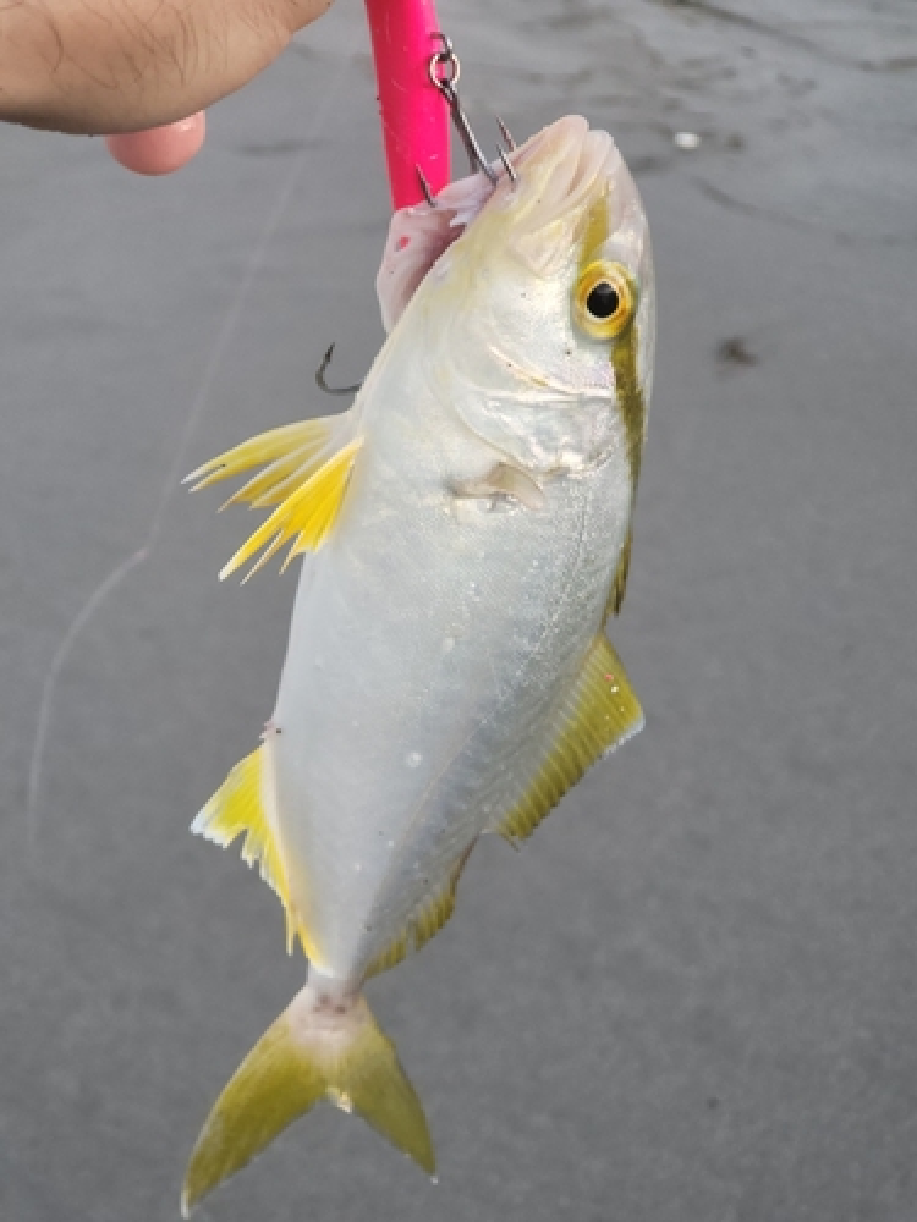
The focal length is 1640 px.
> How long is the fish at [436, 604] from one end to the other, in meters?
0.235 m.
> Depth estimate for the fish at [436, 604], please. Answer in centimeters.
33.3 cm.
